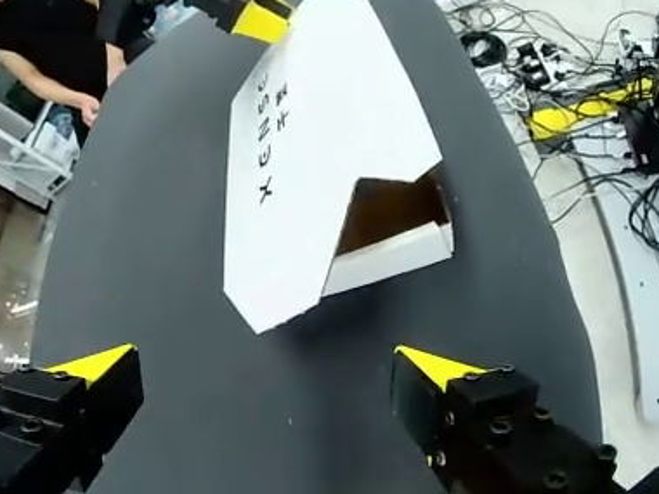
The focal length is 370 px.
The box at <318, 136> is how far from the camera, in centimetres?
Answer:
18.2 cm
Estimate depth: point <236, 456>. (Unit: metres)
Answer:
0.223 m
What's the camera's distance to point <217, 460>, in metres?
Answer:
0.227 m
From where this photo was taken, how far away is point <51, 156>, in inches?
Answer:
90.7 in
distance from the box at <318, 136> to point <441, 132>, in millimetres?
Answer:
111 mm
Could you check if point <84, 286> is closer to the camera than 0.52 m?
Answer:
yes
